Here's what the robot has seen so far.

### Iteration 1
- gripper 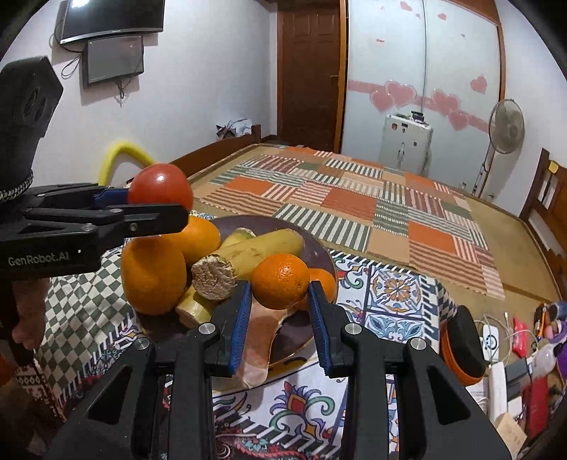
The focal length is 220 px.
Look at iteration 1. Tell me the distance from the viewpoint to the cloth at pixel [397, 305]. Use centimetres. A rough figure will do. Close to 19 cm.

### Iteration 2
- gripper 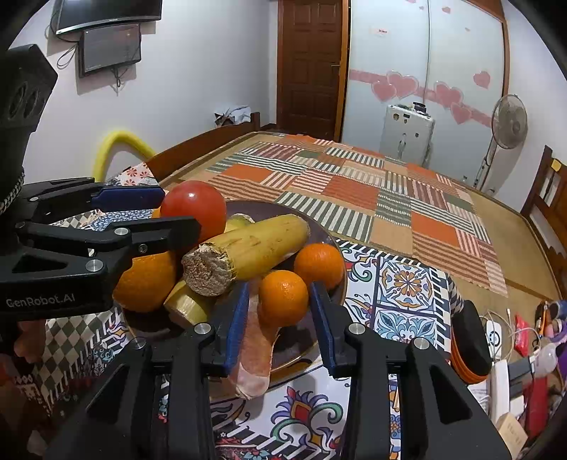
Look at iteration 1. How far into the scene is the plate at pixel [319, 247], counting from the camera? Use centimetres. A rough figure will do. Around 22 cm.

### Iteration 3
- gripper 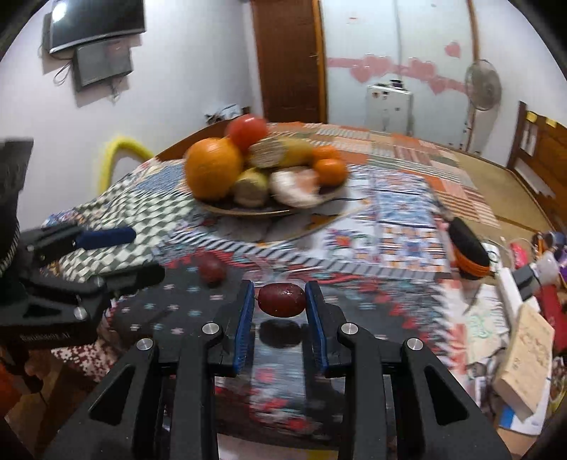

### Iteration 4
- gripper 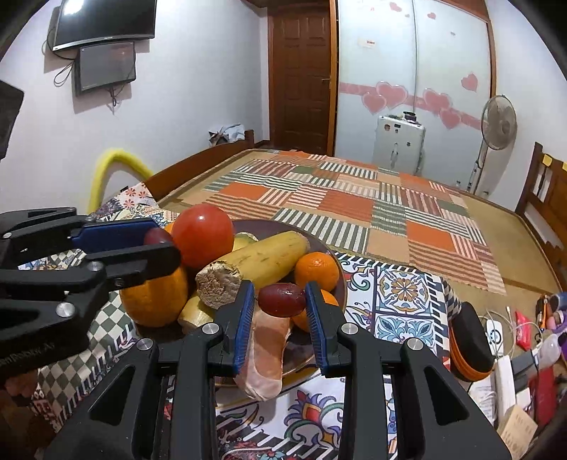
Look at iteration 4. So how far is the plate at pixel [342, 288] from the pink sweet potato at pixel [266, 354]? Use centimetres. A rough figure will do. approx 9 cm
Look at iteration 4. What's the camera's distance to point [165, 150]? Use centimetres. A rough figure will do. Approximately 137 cm.
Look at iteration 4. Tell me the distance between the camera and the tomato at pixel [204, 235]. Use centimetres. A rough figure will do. It's 14 cm away.
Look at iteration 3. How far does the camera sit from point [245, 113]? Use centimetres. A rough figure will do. The camera is 128 cm from point [245, 113].
